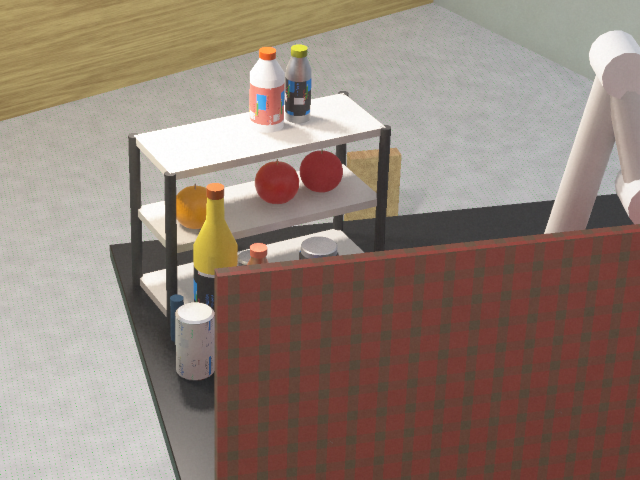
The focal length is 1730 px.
Who's farther from the camera here, the can at pixel [194, 341] or the surface at [150, 116]?
The surface at [150, 116] is more distant.
Tell me how far into the scene the bottle at pixel [298, 86] sits, measured from the camera.
Roughly 3.10 meters.
Please compute the straight-line distance between the surface at [198, 278] and the can at pixel [194, 341].
0.13 meters or so.
Distance of the surface at [158, 227] relative to the bottle at pixel [298, 86]?
I'd say 0.36 meters.
